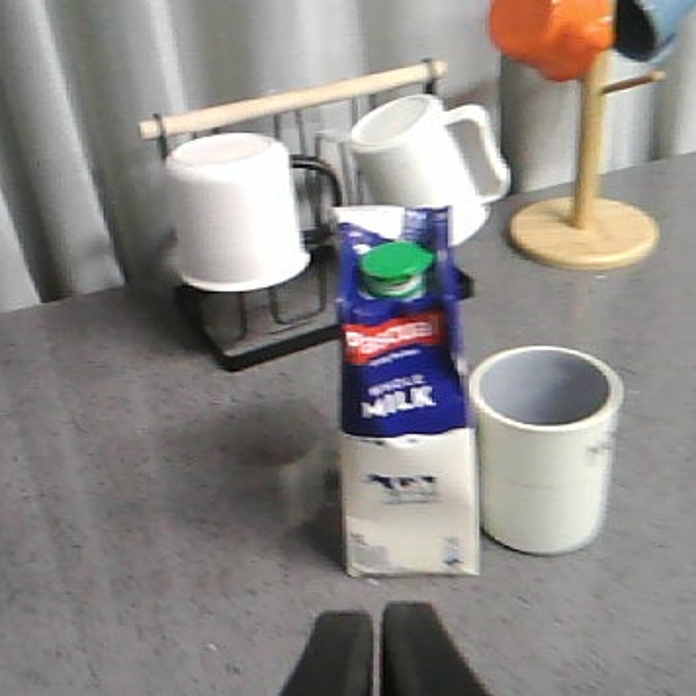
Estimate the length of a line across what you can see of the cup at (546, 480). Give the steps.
True span ≈ 12.3 cm
Edge pixels: (546, 347), (546, 554)
Span in pixels = 554 - 347 = 207 px
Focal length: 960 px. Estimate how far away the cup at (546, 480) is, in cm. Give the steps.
Distance from the camera = focal length × true span / span in pixels = 960 × 12.3 / 207 = 57.0 cm
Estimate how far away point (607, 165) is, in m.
1.00
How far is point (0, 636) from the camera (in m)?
0.53
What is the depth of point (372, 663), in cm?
10.3
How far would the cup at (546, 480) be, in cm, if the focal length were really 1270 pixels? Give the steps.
Distance from the camera = focal length × true span / span in pixels = 1270 × 12.3 / 207 = 75.5 cm
